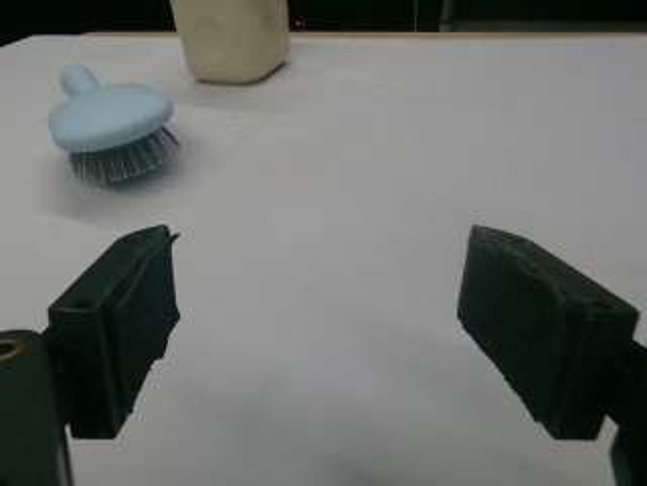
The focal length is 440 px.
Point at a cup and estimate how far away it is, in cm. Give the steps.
Position in the image: (229, 39)
Edges: (180, 42), (290, 42)
Size in pixels = 290 - 180 = 110 px
Actual size ~ 9.6 cm
Distance = focal length * actual size / size in pixels = 440 * 9.6 / 110 = 38.4 cm
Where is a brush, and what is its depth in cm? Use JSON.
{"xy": [108, 126], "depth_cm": 23.0}
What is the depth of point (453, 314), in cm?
16.4
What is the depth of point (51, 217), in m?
0.250
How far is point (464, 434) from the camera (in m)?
0.130
